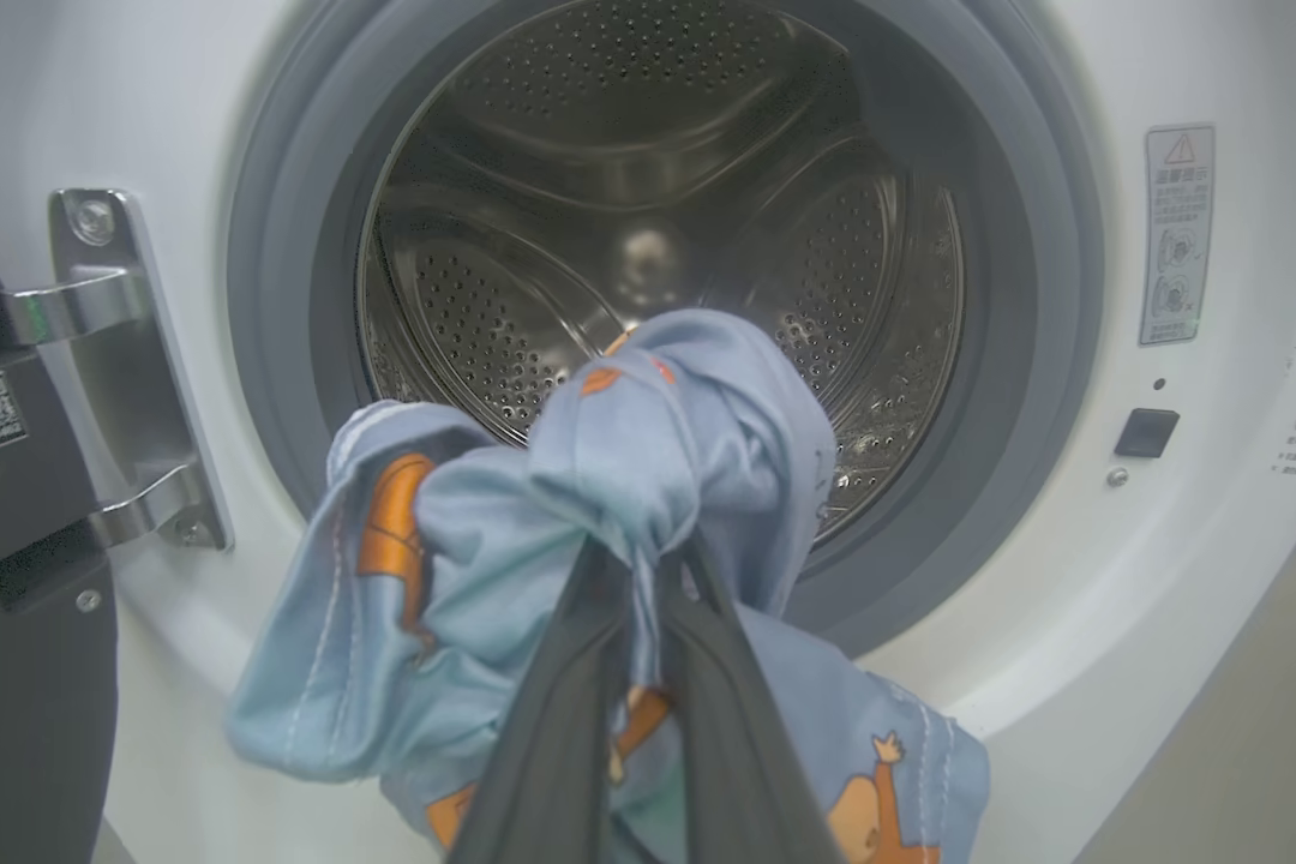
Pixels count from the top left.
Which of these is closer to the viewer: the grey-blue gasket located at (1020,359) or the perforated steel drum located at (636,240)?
The grey-blue gasket sits closer.
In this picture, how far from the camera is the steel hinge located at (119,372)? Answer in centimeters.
The steel hinge located at (119,372) sits about 20.3 centimeters away.
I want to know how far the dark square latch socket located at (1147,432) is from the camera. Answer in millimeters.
Estimated at 249 millimeters.
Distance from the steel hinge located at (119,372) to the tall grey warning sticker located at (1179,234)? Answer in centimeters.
Just about 39.0 centimeters.
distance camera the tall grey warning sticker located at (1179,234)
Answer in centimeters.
Somewhere near 21.2 centimeters.
